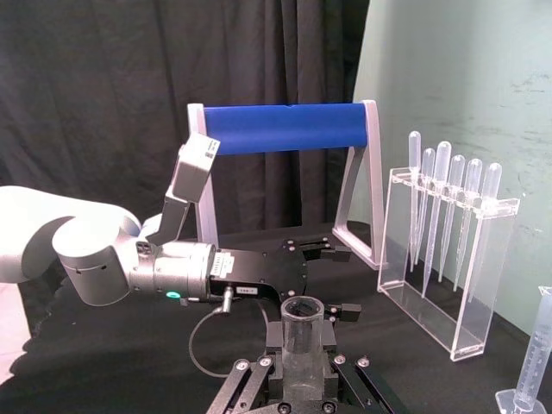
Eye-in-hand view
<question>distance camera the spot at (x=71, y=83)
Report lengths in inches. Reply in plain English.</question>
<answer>The spot at (x=71, y=83) sits 40.4 inches from the camera.</answer>
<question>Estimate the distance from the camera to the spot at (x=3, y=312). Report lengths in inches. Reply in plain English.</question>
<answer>The spot at (x=3, y=312) appears at a camera distance of 45.5 inches.</answer>
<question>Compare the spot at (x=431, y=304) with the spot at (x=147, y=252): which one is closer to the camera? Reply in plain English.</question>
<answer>Weighing the spot at (x=431, y=304) against the spot at (x=147, y=252) for camera distance, the nearer is the spot at (x=147, y=252).</answer>
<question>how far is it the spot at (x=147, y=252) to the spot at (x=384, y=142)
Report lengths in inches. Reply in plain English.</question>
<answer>A string stretched from the spot at (x=147, y=252) to the spot at (x=384, y=142) would measure 41.0 inches.</answer>
